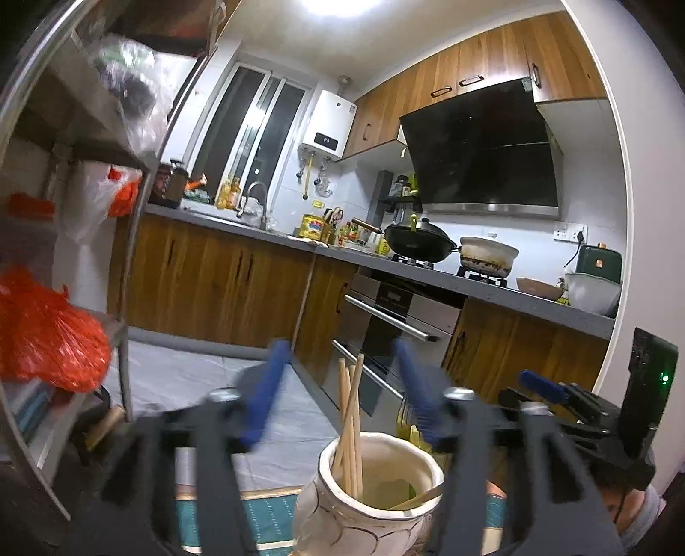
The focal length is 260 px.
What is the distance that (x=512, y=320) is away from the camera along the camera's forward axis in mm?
530

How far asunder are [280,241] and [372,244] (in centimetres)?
70.2

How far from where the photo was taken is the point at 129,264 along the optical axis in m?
0.51

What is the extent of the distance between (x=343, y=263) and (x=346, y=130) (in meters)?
1.31

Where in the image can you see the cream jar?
[367, 509]

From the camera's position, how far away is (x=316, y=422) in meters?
1.11

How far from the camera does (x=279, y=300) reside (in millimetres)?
1550

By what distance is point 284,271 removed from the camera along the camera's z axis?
153.2 centimetres

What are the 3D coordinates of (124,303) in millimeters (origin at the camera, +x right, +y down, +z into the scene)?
(-560, 59, 516)

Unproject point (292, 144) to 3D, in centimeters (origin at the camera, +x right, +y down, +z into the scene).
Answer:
(-39.7, -114.7, 199.0)

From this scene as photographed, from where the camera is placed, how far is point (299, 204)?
204.1 centimetres

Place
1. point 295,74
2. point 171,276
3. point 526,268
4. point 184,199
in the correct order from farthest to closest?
point 295,74, point 184,199, point 171,276, point 526,268

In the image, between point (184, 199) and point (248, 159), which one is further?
point (248, 159)

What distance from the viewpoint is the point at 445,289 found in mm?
755

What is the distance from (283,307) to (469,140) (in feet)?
4.60

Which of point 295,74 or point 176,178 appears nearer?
point 176,178

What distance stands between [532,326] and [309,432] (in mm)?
975

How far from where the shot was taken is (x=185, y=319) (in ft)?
4.28
